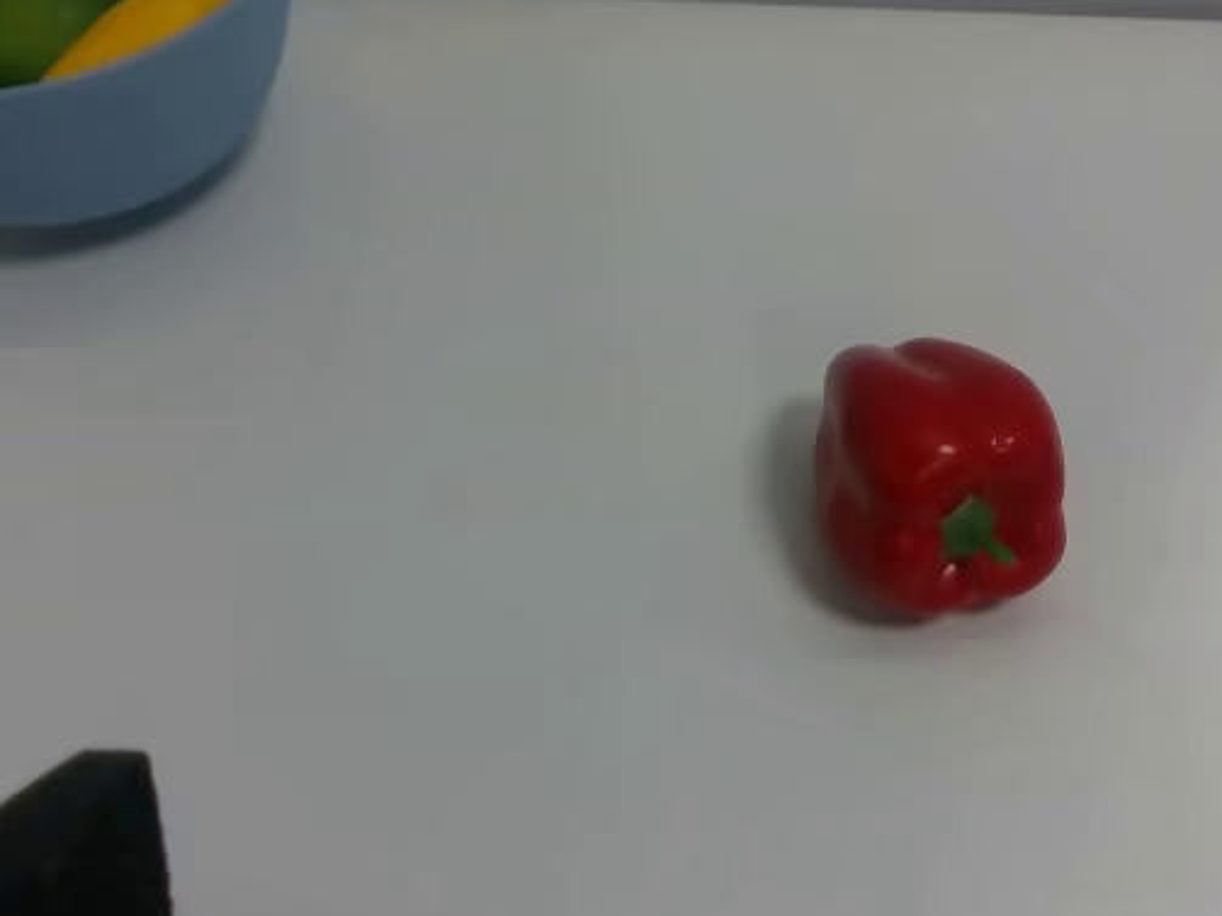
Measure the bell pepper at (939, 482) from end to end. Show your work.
True size ≈ 8.6 cm
Opposite edges: (935, 340), (944, 610)
Size in pixels = sqrt((944 - 935)^2 + (610 - 340)^2) = 270 px
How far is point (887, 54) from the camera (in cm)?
64.4
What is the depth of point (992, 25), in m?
0.657
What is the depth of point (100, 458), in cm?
49.8
